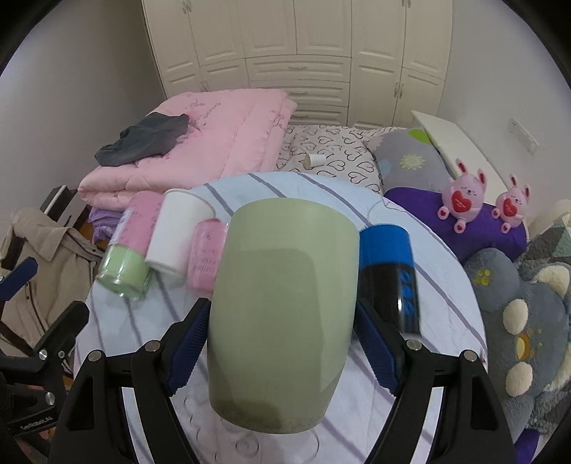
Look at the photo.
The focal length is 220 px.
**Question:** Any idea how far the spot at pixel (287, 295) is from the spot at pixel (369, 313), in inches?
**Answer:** 1.7

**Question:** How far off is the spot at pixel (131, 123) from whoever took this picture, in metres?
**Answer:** 2.086

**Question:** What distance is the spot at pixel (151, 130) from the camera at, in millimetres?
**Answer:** 733

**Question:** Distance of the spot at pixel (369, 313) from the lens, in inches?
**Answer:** 3.7

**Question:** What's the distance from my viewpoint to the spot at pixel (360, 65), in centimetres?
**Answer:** 113.7

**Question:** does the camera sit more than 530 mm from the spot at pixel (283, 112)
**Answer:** Yes.

